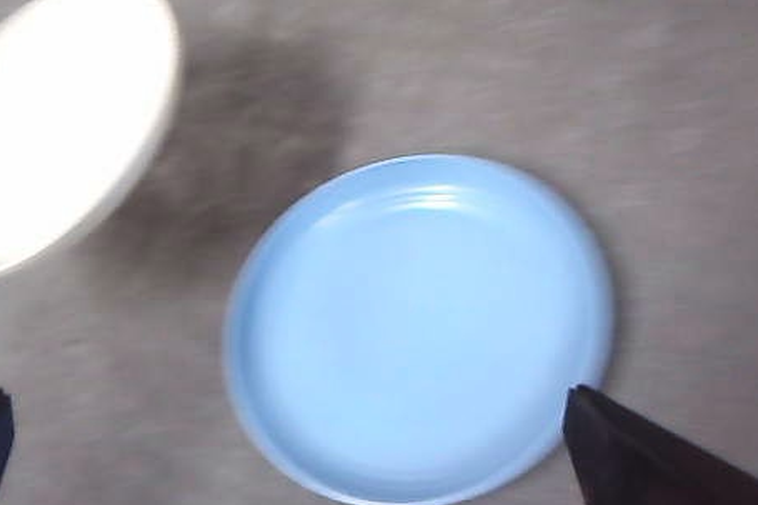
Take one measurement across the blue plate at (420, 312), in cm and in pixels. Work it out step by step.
True size ≈ 20.2 cm
Edge pixels: (225, 331), (610, 331)
Apparent size = 610 − 225 = 385 px
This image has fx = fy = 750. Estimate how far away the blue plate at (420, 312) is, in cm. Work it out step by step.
Distance = focal length × true size ÷ apparent size = 750 × 20.2 ÷ 385 = 39.4 cm
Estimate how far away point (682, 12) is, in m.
0.45
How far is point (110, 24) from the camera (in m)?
0.43
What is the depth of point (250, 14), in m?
0.58
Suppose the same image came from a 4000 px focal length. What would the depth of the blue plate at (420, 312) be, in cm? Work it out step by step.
Distance = focal length × true size ÷ apparent size = 4000 × 20.2 ÷ 385 = 209.9 cm
